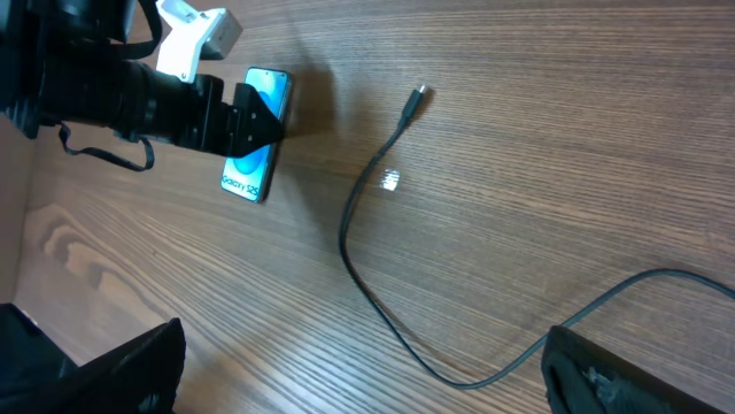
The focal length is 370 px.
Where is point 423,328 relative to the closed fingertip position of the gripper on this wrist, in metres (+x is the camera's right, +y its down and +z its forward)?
(0.050, 0.068, 0.218)

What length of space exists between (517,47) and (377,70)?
0.12m

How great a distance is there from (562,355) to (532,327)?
0.21 m

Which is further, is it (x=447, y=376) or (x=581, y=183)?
(x=447, y=376)

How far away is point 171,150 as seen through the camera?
1.659 ft

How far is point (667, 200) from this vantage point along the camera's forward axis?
23.4 cm

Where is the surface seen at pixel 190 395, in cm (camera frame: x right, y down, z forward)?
(-21.8, 23.7, 46.3)

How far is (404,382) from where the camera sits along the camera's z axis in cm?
31.8

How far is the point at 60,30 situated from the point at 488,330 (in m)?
0.36

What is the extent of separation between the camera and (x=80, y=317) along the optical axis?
618 mm

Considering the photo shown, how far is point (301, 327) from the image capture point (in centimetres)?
37.8

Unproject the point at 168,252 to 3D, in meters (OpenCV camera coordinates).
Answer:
(-0.263, 0.062, 0.500)

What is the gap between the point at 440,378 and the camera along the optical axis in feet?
0.98

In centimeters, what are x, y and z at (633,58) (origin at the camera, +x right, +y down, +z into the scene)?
(18.0, -9.9, 24.7)

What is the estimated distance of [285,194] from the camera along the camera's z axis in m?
0.40

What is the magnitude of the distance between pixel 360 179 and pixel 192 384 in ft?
1.13

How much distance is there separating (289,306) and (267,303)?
3.3 centimetres

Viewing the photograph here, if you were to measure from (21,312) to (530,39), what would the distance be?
1.02 metres

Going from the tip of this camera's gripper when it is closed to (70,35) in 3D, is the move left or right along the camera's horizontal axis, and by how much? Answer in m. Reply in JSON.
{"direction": "left", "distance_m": 0.191}

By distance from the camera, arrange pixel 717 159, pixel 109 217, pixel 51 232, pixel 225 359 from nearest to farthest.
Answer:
pixel 717 159 < pixel 225 359 < pixel 109 217 < pixel 51 232

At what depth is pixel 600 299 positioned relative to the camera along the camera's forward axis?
0.24 m

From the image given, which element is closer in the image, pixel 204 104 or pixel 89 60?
pixel 89 60

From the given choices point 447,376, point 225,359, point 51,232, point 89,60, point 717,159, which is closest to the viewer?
point 717,159

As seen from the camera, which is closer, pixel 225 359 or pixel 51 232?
pixel 225 359

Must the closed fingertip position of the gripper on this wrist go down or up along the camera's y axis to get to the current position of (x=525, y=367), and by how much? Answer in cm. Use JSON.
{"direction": "down", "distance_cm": 8.3}

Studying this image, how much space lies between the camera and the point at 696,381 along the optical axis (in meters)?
0.22

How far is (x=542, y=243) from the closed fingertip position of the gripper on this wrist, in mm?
218
